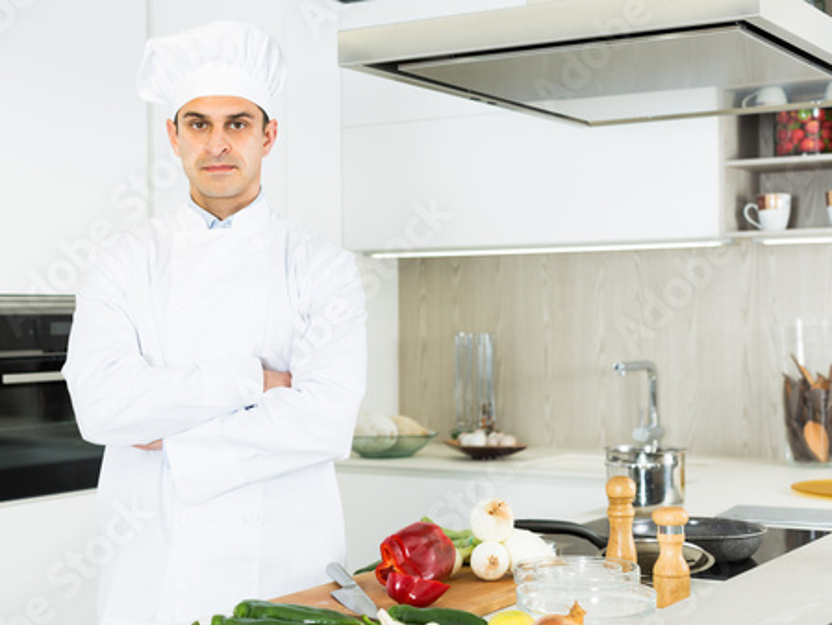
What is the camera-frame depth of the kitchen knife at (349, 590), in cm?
156.5
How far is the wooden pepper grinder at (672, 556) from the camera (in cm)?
158.6
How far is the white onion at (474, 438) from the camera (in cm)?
364.8
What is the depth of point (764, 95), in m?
2.240
